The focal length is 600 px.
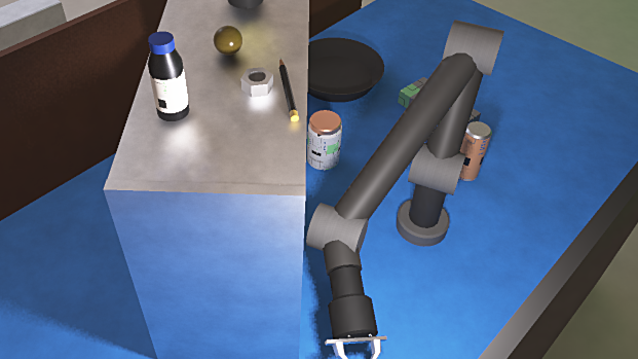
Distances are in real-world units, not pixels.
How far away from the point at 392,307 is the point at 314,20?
3.927ft

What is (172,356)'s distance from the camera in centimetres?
99.6

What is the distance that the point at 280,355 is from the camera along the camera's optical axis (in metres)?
0.989

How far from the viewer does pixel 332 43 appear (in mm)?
1596

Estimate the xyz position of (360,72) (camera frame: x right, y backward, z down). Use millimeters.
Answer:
(107, -1562, -280)

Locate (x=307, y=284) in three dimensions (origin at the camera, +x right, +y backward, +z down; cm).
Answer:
(-2.2, -112.5, 19.5)

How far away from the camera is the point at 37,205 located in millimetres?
1221

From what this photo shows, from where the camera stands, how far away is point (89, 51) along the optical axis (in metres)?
1.390

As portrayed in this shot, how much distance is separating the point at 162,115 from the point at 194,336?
0.376 m

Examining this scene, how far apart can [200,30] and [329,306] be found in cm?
47.8

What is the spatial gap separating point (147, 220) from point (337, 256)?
1.157 feet

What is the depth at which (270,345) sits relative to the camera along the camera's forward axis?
3.160 feet

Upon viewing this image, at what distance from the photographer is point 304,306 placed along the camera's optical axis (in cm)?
109.4

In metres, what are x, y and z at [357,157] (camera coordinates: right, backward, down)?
(0.085, -1.355, -0.049)

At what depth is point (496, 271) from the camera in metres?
1.167

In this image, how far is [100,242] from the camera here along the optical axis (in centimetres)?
116.6
